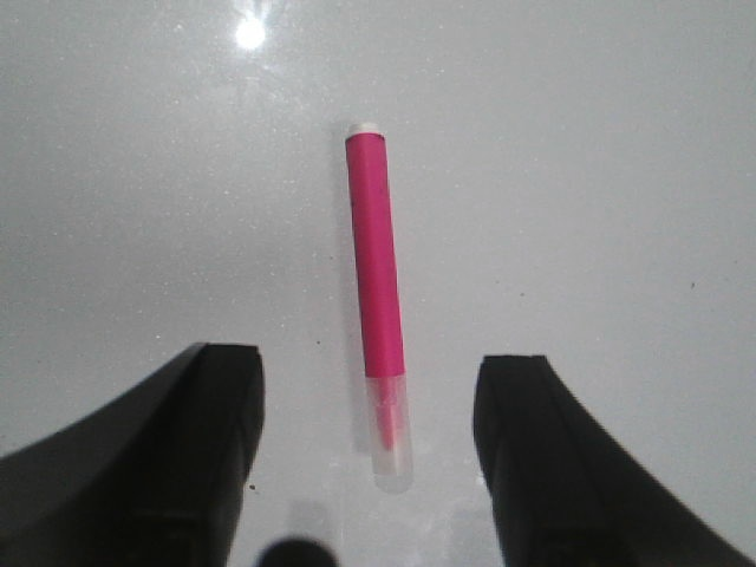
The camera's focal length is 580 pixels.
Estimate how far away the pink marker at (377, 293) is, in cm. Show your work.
Physical span: about 14.2 cm
Opposite edges: (363, 124), (395, 491)
Span in the image = sqrt((395 - 363)^2 + (491 - 124)^2) = 368 px
Depth = focal length * physical span / span in the image = 580 * 14.2 / 368 = 22.4 cm
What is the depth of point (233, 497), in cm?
9.2
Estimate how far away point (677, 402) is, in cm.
23.7
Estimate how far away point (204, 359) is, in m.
0.106
